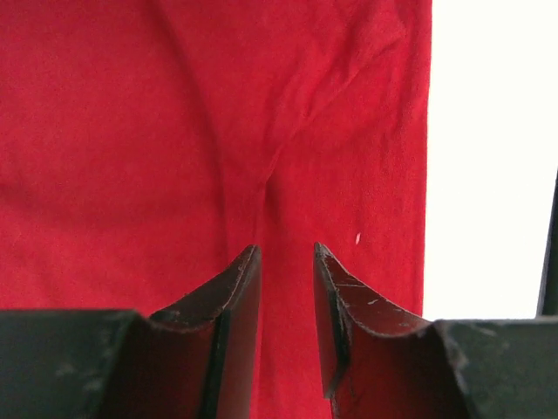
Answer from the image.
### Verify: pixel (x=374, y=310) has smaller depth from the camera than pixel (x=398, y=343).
no

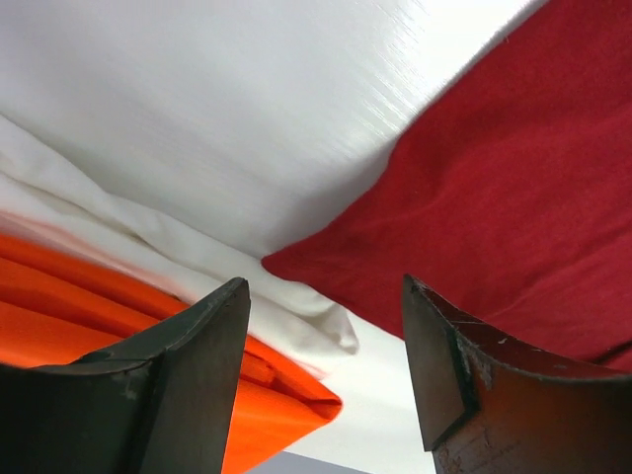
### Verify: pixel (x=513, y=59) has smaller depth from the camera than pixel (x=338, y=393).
yes

